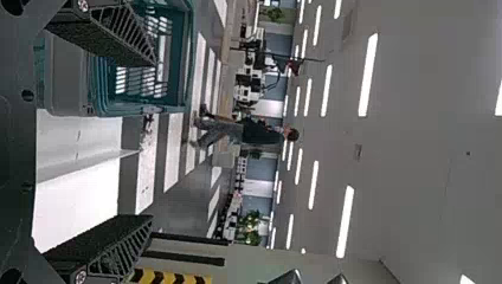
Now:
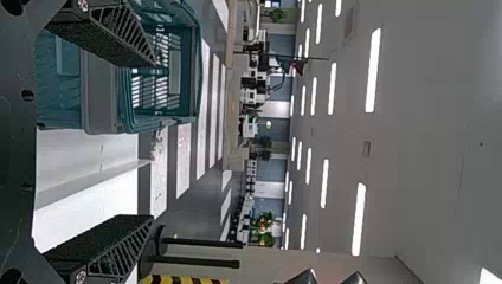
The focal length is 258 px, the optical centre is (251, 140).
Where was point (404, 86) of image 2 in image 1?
[397, 92]
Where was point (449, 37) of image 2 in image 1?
[444, 46]
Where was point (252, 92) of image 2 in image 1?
[246, 90]
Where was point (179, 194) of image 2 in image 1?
[166, 188]
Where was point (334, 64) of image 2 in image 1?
[330, 66]
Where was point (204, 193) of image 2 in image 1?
[192, 188]
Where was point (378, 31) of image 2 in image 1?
[375, 35]
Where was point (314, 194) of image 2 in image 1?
[302, 195]
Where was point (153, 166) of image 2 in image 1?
[141, 158]
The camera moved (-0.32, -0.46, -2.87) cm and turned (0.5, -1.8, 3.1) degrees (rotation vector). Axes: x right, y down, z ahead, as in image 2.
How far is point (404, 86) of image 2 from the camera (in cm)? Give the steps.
In image 1: (397, 92)
Lens distortion: small
With the camera's turn undone = (397, 92) rotated by (-0.5, 1.8, -3.1) degrees = (405, 85)
Shift in x = 405 − 404 = 1 px, too small to triangulate
Depth by eye ≈ 307.9 cm
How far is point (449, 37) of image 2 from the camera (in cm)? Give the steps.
In image 1: (444, 46)
Lens distortion: small
With the camera's turn undone = (444, 46) rotated by (-0.5, 1.8, -3.1) degrees = (451, 36)
Shift in x = 451 − 449 = 2 px, too small to triangulate
Depth by eye ≈ 236.6 cm
